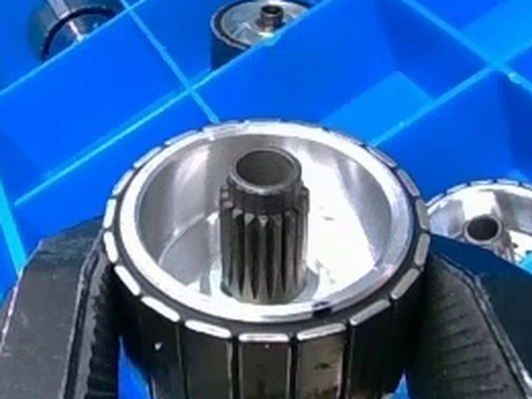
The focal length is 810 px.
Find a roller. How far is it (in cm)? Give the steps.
Location: (266, 286)
Edge pixels: (108, 256), (415, 312)
Apparent span = sqrt((415 - 108)^2 + (312 - 256)^2) = 312 px
True span: about 3.2 cm
Depth = focal length * true span / apparent span = 810 * 3.2 / 312 = 8.3 cm
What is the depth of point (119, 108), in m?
0.248
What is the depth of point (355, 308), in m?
0.078
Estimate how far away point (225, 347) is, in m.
0.077
